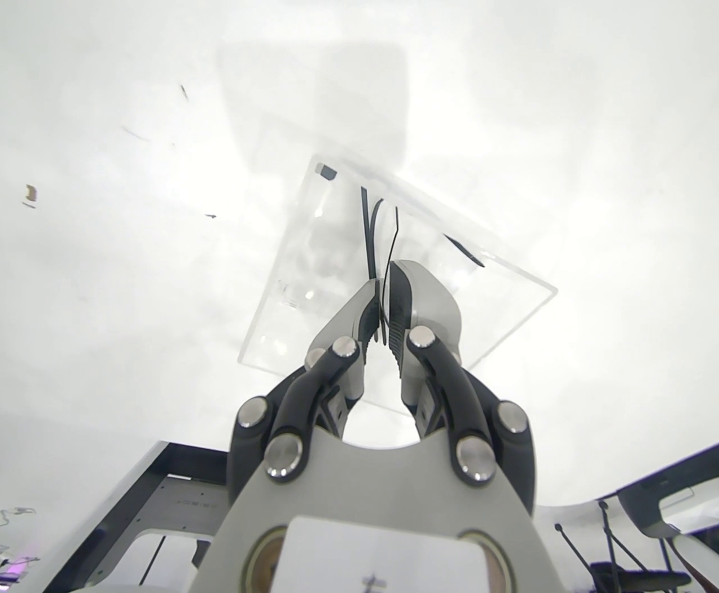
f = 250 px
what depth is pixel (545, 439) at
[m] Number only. 0.225
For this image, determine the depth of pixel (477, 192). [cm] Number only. 10.6
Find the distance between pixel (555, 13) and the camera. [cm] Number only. 7.0
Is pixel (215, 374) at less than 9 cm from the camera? no
